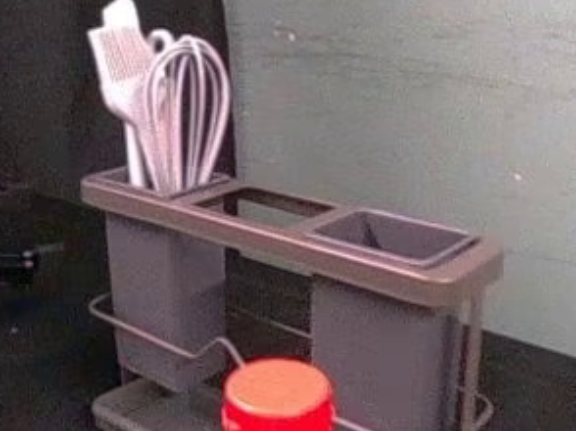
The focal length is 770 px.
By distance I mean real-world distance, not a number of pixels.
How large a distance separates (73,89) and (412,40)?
16.92 inches

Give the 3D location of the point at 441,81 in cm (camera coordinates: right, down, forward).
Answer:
(17.9, -15.8, 90.9)

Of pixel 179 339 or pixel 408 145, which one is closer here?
pixel 179 339

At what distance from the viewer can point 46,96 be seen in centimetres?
96.4

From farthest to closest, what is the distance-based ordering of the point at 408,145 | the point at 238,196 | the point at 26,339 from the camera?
the point at 408,145 > the point at 26,339 > the point at 238,196

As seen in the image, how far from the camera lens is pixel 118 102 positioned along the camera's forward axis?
415 mm

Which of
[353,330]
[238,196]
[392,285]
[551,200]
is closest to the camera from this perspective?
[392,285]

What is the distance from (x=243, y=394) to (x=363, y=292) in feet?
0.46

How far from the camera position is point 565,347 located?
2.985ft

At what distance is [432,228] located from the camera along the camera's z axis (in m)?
0.36

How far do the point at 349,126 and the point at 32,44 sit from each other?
1.356 feet

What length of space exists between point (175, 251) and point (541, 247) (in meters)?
0.59

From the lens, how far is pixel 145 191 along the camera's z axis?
0.41m

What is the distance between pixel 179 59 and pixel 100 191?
8.7 centimetres

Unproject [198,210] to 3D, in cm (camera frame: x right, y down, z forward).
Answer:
(-4.5, -0.3, 38.6)

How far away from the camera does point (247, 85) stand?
43.03 inches

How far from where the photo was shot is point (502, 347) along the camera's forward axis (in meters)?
0.58

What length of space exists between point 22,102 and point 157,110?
1.970 feet

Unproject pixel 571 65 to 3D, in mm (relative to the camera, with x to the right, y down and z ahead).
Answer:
(294, -157, 814)

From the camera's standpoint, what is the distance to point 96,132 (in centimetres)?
101.2

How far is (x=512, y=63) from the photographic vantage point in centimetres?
85.0

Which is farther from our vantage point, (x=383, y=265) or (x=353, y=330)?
(x=353, y=330)
